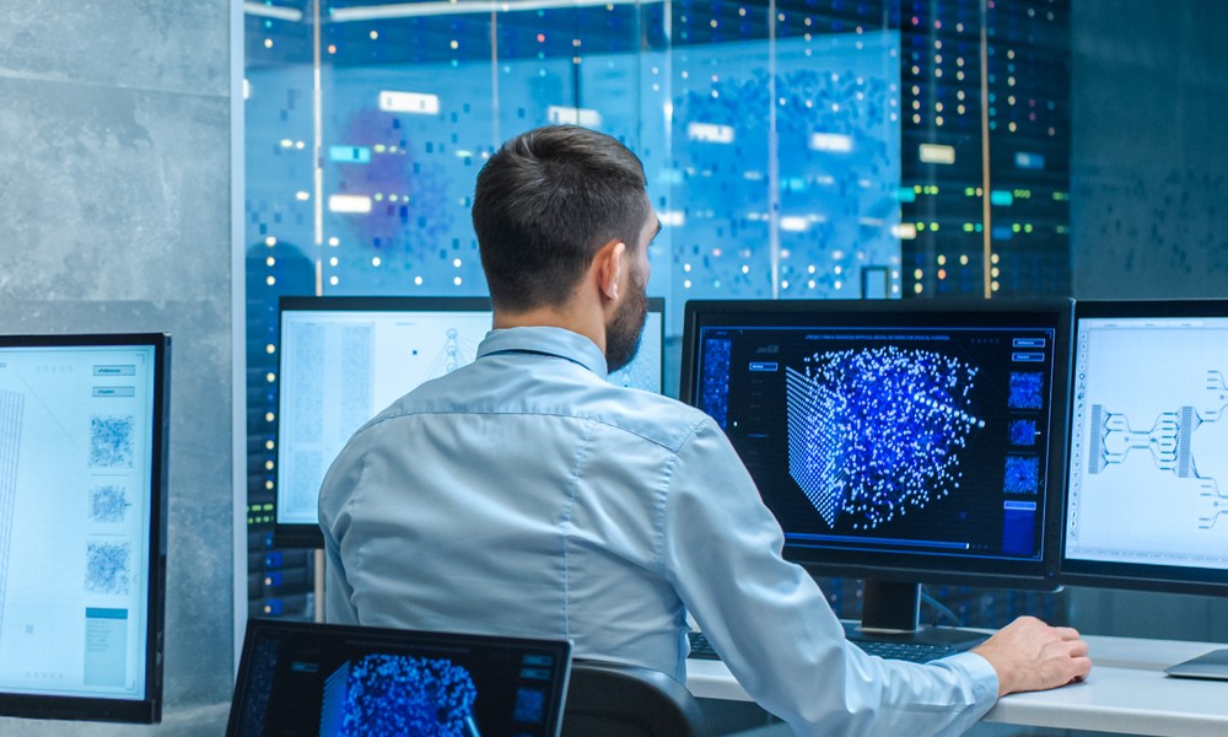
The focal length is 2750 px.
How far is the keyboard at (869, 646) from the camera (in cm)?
331.2
